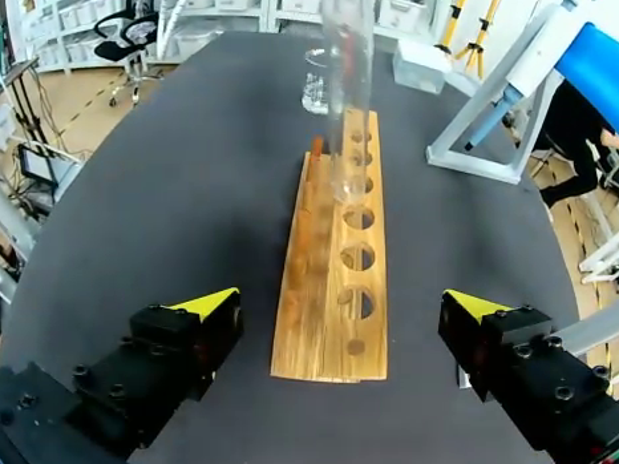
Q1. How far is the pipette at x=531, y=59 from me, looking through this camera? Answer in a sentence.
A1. Relative to the camera, the pipette at x=531, y=59 sits at a depth of 15.3 cm.

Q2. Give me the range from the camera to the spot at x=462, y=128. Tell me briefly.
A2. The depth of the spot at x=462, y=128 is 30.0 cm.

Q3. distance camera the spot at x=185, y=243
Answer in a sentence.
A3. The camera is separated from the spot at x=185, y=243 by 25.8 cm.

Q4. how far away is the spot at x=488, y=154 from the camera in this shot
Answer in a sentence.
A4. The distance between the camera and the spot at x=488, y=154 comes out to 38.1 cm.

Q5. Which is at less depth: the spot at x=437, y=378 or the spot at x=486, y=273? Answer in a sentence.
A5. Between the spot at x=437, y=378 and the spot at x=486, y=273, the lens is nearest to the spot at x=437, y=378.

